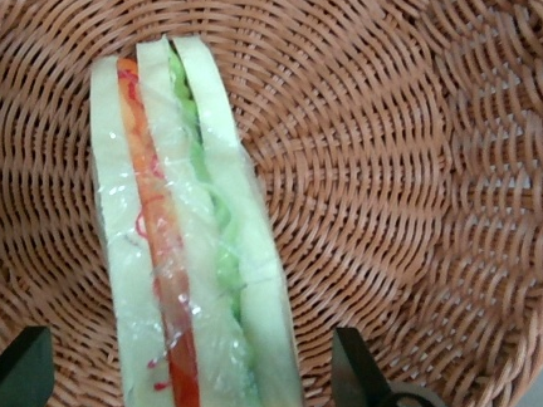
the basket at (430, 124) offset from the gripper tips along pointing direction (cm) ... 6.2
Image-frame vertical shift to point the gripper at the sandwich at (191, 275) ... up
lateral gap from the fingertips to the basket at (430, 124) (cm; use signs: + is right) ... 10.0
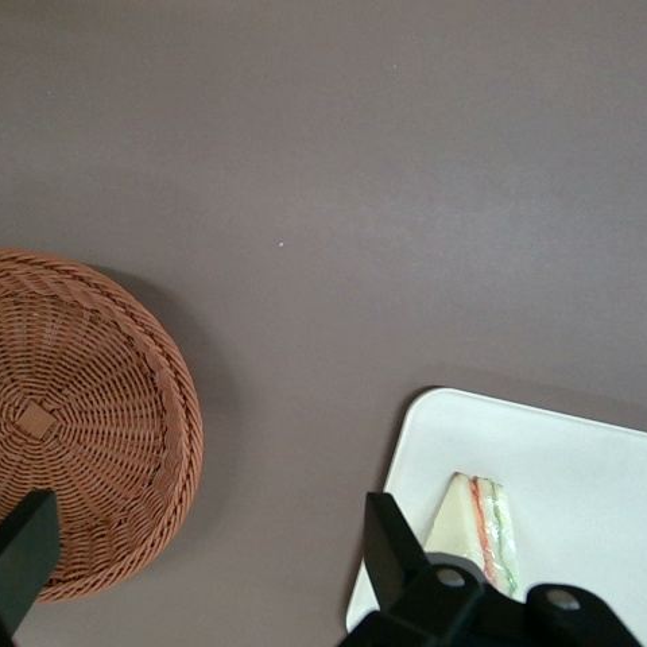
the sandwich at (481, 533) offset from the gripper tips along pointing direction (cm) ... 24.9
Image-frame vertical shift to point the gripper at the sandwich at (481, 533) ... down
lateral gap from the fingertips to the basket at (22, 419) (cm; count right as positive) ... -18.5
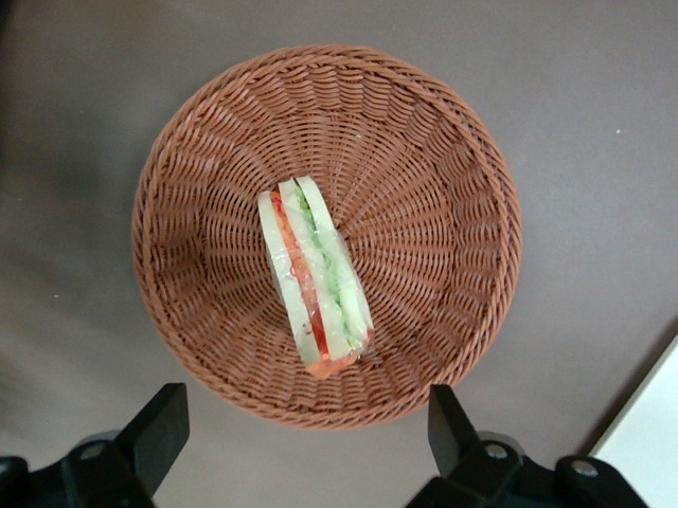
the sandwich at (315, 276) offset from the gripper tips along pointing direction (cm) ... 11.2
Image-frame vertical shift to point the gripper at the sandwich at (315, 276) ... up
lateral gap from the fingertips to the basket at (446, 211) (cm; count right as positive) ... 9.9
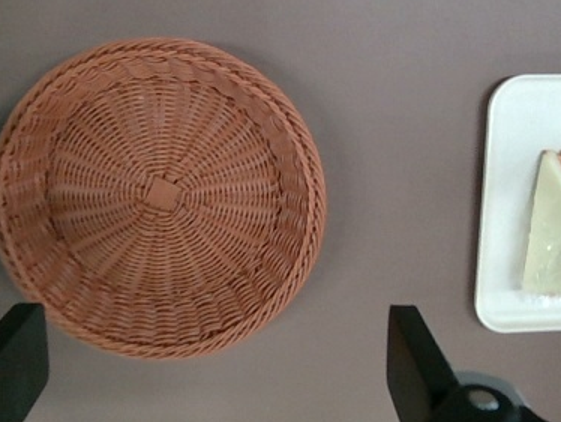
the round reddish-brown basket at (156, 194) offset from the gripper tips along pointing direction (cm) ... 37.1
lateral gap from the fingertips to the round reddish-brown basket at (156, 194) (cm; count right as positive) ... -8.6
